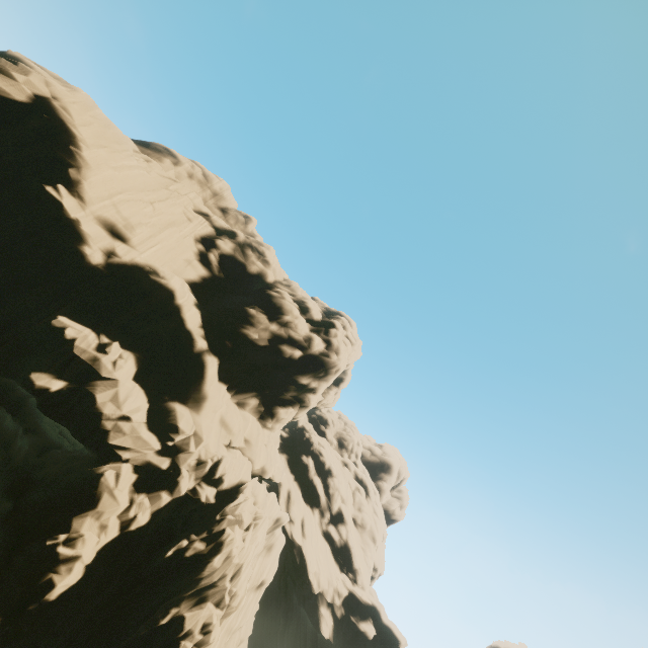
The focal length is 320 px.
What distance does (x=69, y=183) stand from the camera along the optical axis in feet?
68.1

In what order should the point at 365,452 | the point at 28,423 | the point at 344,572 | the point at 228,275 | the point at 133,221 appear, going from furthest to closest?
the point at 365,452, the point at 344,572, the point at 228,275, the point at 133,221, the point at 28,423

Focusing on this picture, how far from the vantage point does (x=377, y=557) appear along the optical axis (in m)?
46.9

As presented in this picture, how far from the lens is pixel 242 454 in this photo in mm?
23875

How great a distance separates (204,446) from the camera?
20.2 m

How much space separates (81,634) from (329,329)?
26.0 meters

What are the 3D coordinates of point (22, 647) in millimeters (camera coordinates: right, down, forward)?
(-12427, 13346, 13367)

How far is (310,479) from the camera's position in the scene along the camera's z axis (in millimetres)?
44062

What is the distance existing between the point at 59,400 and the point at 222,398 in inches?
376

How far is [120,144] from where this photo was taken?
83.3ft

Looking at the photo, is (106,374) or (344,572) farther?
(344,572)

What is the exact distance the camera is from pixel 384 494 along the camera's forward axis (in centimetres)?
6975

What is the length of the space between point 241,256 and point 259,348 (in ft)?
38.8

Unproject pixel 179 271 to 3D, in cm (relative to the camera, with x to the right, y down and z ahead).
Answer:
(-1223, -442, 2747)

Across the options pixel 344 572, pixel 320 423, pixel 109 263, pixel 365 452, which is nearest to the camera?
pixel 109 263

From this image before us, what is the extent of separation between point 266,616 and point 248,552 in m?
17.5

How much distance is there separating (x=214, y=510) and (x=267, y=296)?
1849 cm

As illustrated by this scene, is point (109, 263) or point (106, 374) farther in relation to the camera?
point (109, 263)

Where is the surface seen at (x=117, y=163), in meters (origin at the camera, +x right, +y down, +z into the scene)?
(-15.10, -11.76, 23.75)

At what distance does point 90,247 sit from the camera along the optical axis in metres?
21.3

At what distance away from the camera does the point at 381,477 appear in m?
70.9

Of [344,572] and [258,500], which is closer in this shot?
[258,500]

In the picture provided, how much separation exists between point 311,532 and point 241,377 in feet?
75.8
